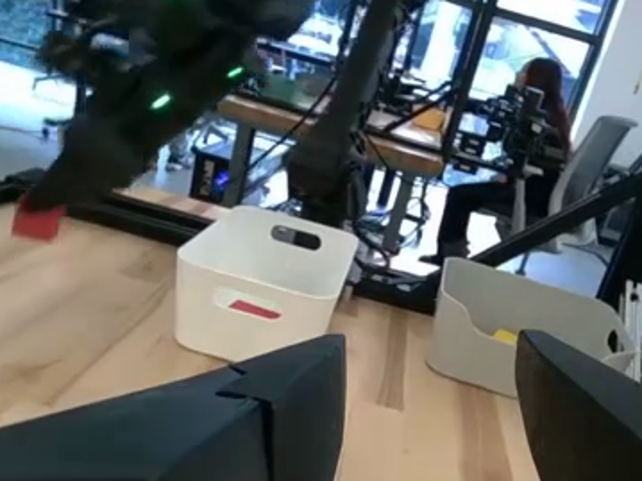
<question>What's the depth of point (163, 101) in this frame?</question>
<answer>18 in</answer>
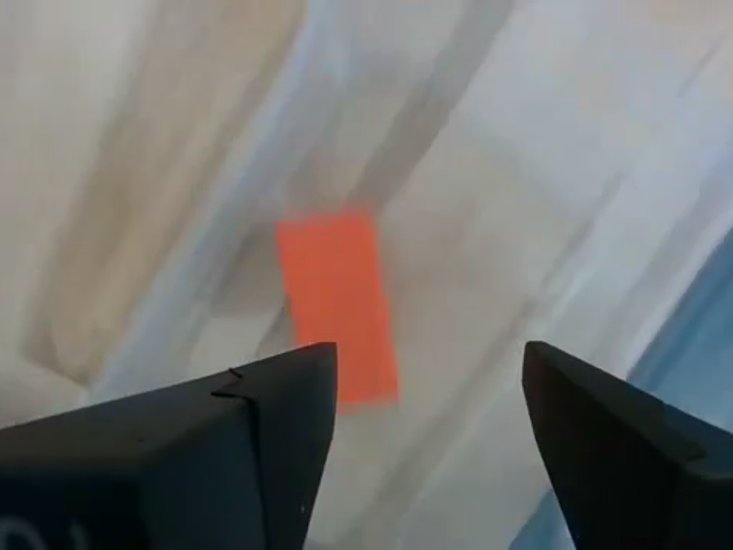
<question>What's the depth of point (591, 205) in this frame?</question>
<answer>8 in</answer>
